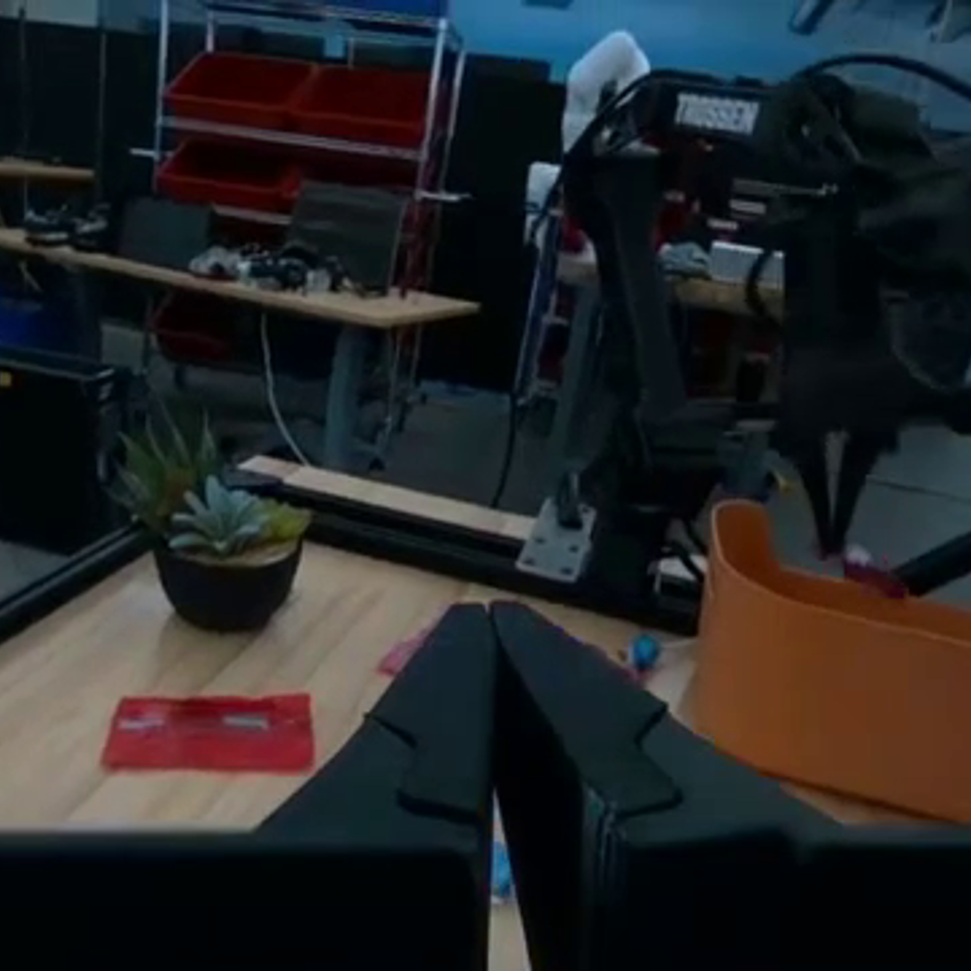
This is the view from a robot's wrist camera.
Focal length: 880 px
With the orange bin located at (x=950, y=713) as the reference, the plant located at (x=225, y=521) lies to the left in the picture.
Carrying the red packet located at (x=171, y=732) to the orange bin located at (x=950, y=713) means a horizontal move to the right in the frame.
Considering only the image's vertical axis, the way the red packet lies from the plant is down.
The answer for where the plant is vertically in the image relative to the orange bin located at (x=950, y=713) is up.
